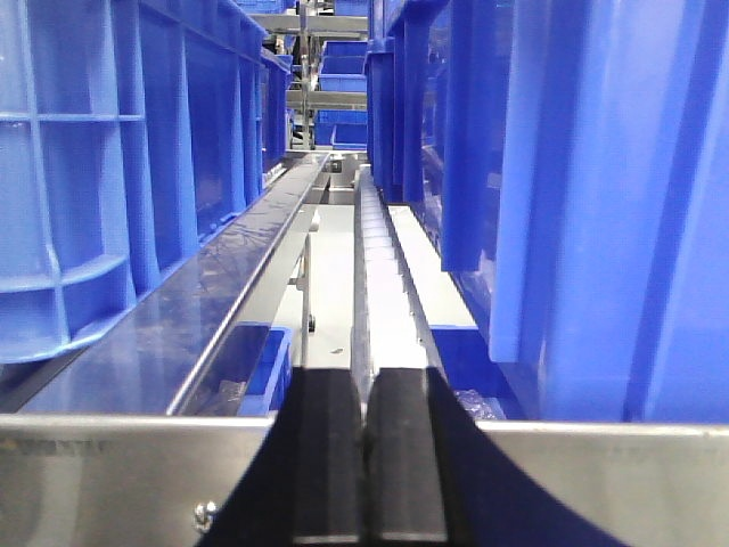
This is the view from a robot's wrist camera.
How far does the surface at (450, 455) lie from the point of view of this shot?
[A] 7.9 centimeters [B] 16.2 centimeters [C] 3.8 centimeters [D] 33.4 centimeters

[A]

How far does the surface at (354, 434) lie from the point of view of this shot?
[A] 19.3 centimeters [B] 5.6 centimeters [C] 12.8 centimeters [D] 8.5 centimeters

[D]

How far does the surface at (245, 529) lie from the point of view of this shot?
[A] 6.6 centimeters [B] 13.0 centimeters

[A]

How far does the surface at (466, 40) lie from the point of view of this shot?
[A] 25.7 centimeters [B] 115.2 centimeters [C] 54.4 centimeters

[A]

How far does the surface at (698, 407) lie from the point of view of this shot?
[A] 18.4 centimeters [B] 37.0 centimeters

[A]

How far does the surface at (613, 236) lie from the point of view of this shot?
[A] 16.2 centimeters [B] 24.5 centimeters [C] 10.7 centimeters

[A]

